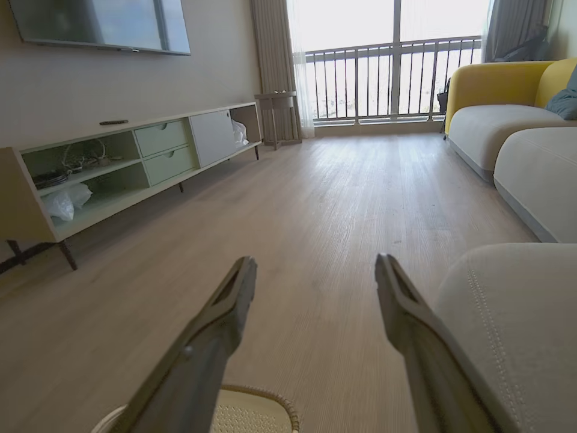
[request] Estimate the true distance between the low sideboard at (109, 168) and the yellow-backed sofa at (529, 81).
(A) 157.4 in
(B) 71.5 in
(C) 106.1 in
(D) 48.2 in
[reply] (C) 106.1 in
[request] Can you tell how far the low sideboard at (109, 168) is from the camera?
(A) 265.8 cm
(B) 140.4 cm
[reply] (B) 140.4 cm
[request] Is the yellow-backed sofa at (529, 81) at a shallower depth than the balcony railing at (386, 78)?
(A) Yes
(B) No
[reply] (A) Yes
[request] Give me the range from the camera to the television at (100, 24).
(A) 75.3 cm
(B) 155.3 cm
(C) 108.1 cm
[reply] (B) 155.3 cm
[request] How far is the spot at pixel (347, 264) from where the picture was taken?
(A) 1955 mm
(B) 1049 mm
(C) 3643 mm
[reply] (B) 1049 mm
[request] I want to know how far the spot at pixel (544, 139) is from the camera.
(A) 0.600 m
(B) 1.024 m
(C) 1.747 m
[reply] (B) 1.024 m
